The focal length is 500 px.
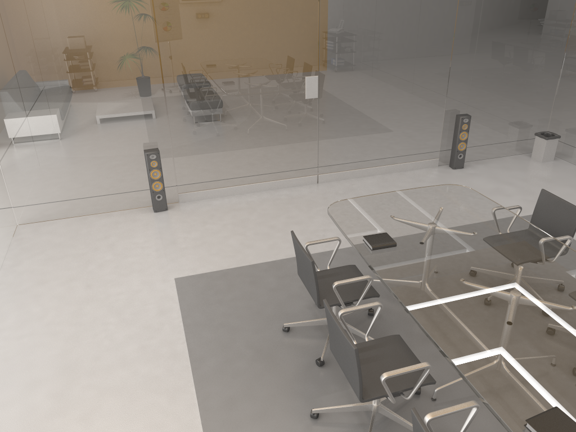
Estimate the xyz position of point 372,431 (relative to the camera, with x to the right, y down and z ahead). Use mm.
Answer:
(476, 1221, 2824)

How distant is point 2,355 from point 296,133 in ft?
12.1

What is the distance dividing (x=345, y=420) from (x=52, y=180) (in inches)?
156

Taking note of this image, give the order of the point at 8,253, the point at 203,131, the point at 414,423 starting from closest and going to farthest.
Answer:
1. the point at 414,423
2. the point at 8,253
3. the point at 203,131

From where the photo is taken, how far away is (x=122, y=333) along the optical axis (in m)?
3.76

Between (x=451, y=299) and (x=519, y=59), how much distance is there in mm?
4701

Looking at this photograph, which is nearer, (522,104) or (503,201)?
(503,201)

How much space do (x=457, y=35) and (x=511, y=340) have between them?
447 cm

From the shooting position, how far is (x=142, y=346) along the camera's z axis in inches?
143

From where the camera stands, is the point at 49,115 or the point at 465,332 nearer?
the point at 465,332

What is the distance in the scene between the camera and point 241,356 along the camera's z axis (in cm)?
351

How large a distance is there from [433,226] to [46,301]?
3173mm

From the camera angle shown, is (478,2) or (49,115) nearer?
(49,115)

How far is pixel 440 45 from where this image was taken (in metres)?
5.92

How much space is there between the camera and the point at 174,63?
5.12m

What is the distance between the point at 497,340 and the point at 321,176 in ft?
12.7

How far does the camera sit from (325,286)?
352 cm

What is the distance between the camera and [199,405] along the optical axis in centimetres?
313

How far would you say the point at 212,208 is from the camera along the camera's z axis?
5639mm

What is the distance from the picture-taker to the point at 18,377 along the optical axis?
3374 millimetres

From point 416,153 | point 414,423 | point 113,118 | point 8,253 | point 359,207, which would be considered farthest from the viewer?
point 416,153

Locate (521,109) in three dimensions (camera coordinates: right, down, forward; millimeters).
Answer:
(3125, -1421, 6686)

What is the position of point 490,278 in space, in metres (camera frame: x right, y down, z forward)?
(1.24, 0.38, 3.05)
